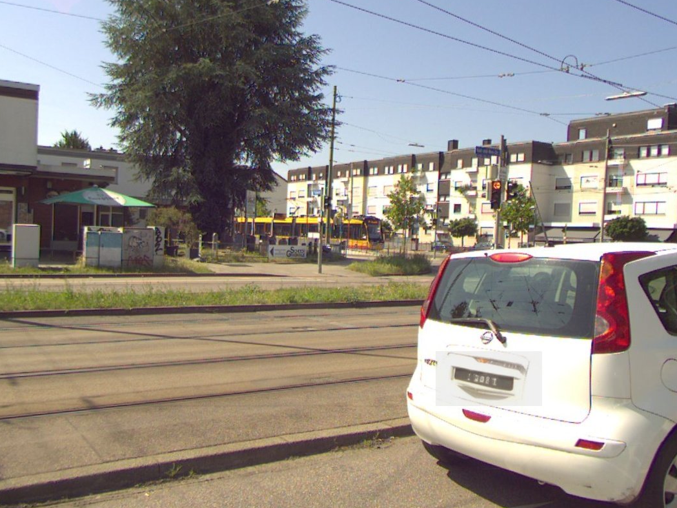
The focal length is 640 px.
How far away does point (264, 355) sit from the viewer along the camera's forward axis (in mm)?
7647

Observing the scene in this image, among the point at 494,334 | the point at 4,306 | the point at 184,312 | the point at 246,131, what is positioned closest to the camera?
the point at 494,334

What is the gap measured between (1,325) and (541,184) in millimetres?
74023

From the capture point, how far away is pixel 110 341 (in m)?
7.79

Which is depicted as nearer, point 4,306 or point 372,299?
point 4,306

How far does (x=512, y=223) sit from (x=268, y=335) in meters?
60.5

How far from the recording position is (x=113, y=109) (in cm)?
3706

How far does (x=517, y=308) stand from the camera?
4.24 meters

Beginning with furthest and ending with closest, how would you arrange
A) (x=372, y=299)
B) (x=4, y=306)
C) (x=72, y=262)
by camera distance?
(x=72, y=262)
(x=372, y=299)
(x=4, y=306)

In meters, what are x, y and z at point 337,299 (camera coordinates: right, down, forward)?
(-0.06, 0.93, 13.51)

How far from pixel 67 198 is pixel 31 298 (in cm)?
1914

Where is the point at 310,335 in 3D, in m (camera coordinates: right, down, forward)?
(-0.43, 1.12, 9.17)

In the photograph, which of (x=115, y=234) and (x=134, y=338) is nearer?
(x=134, y=338)

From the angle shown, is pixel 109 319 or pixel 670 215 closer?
pixel 109 319

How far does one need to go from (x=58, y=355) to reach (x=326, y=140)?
3964cm

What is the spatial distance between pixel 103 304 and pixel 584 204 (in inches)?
2749

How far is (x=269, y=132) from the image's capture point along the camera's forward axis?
37206mm

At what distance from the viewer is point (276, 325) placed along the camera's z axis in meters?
9.99

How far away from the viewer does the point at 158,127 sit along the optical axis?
40.3 metres

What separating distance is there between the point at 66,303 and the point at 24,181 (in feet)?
67.2

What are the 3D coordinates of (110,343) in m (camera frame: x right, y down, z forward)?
(-2.87, 1.09, 7.70)

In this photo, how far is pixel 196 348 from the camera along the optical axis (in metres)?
7.70

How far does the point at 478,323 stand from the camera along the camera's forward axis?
3.92m
